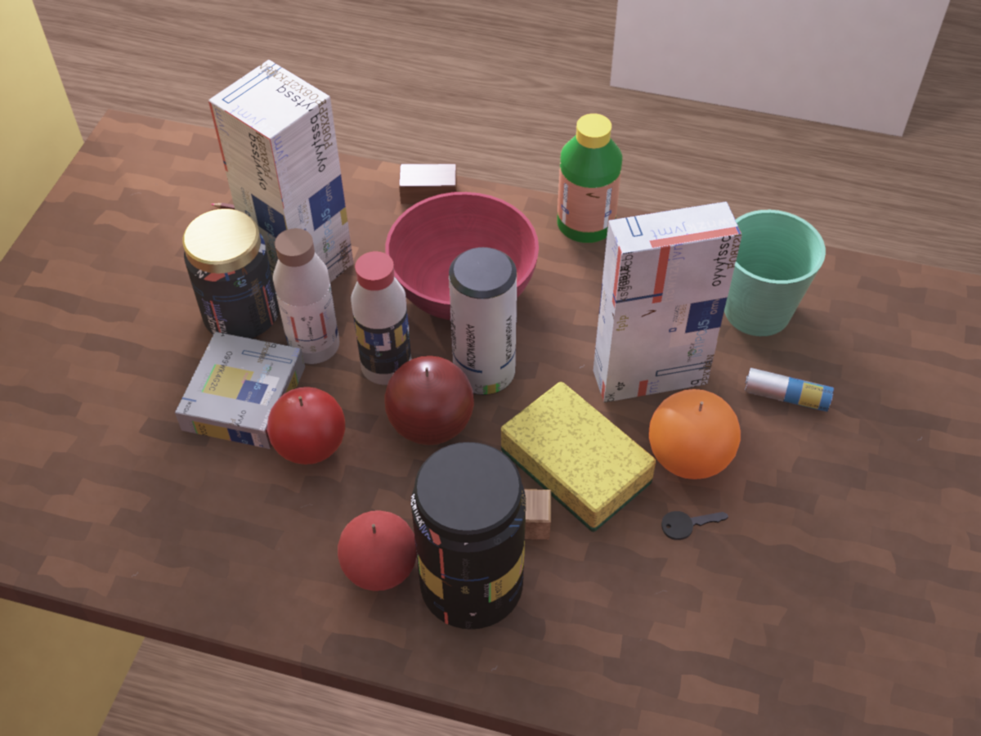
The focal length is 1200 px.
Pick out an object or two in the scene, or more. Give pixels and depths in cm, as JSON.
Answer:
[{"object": "block", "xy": [426, 181], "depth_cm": 114.4}, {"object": "key", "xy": [687, 523], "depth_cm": 94.2}]

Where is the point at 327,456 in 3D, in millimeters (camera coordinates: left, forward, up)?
(131, 964, -71)

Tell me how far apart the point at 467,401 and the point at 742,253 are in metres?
0.291

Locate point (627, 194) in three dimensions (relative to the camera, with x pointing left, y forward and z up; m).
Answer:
(-0.265, 2.324, 0.337)

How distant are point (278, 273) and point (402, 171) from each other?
232 mm

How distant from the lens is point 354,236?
3.727 ft

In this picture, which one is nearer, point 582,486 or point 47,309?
point 582,486

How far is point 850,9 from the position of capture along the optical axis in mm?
2224

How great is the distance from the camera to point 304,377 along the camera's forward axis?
40.77 inches

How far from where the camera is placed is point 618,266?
0.885m

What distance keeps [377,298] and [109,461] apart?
0.261m

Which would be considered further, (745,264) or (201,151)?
(201,151)

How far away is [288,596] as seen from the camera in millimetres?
910

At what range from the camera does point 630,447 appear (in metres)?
0.950

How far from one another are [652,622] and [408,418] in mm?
245

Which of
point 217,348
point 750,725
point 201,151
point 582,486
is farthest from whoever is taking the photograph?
point 201,151

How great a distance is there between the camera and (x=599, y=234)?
1.123 meters

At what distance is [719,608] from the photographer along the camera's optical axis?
902mm
